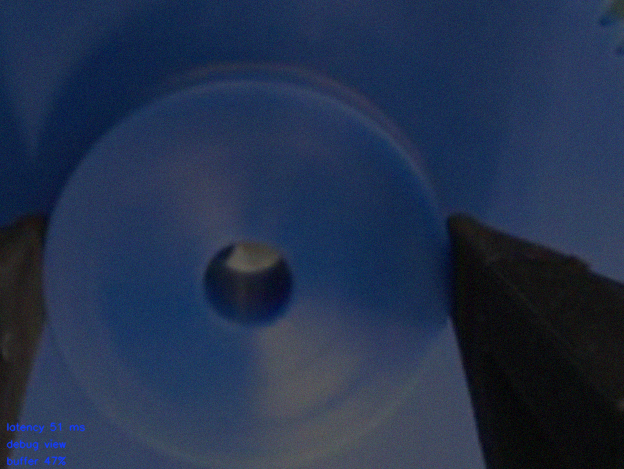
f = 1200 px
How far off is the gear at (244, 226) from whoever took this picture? The gear at (244, 226) appears at a camera distance of 154 millimetres.
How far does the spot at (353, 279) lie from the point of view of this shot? The picture puts the spot at (353, 279) at a depth of 157 millimetres.
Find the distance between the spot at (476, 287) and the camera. The depth of the spot at (476, 287) is 147 millimetres.
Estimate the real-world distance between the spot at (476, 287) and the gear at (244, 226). The spot at (476, 287) and the gear at (244, 226) are 30 millimetres apart.
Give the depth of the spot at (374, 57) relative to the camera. The distance between the lens and the spot at (374, 57) is 161 millimetres.
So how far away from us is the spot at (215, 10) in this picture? Relative to the camera, the spot at (215, 10) sits at a depth of 158 millimetres.
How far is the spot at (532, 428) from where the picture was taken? From where the picture was taken, the spot at (532, 428) is about 139 millimetres away.
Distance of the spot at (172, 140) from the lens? The camera sees the spot at (172, 140) at a depth of 150 millimetres.
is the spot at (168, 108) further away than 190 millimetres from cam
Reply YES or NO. NO
